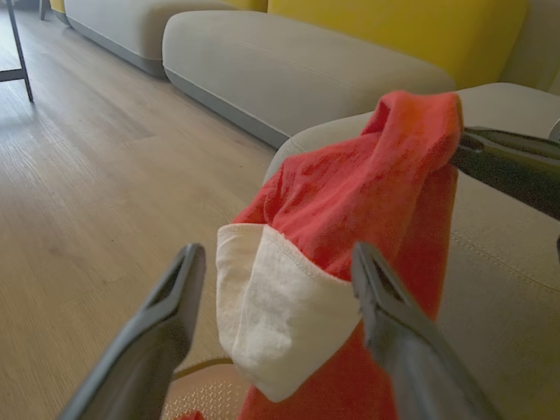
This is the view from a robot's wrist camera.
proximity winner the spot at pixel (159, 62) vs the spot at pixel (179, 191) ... the spot at pixel (179, 191)
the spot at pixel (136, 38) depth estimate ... 177 centimetres
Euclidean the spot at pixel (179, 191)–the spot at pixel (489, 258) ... 85 centimetres
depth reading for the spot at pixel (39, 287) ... 77 centimetres
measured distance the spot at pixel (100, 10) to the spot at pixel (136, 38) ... 41 centimetres
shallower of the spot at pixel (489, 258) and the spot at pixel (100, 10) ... the spot at pixel (489, 258)
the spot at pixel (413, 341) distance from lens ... 7 centimetres
